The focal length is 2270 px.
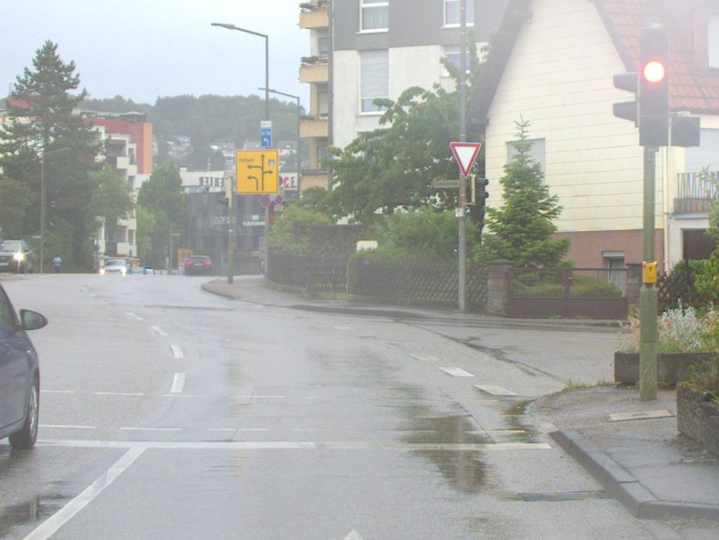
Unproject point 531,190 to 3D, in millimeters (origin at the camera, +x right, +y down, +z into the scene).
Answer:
(3609, -1658, 47619)

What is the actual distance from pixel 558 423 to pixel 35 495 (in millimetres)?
6649

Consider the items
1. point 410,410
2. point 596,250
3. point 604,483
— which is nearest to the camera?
point 604,483

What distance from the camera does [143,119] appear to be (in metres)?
77.4

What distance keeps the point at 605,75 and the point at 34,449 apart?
35.1m

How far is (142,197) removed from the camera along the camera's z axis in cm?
7760

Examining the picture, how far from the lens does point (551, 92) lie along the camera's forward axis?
172 ft

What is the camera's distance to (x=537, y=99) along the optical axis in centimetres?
5304

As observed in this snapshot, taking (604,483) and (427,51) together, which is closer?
(604,483)

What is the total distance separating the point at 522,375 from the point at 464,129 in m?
30.7

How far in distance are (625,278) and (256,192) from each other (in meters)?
31.6

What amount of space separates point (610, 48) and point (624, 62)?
608 mm

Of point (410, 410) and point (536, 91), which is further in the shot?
point (536, 91)

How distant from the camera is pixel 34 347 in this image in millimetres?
14405

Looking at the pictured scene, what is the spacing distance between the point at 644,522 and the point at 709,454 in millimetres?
2629

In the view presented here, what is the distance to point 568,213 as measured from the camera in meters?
47.7

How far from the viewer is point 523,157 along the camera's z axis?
53630 millimetres

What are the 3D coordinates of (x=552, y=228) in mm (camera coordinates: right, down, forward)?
(4033, -860, 47398)

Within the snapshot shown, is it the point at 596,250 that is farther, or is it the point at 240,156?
the point at 240,156

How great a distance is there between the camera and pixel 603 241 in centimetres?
5048

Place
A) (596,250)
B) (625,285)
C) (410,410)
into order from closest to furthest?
(410,410)
(625,285)
(596,250)

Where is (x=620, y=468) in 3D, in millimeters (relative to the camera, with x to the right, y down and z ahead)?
(1678, 1267, 14566)

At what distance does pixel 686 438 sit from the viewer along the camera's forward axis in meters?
16.4
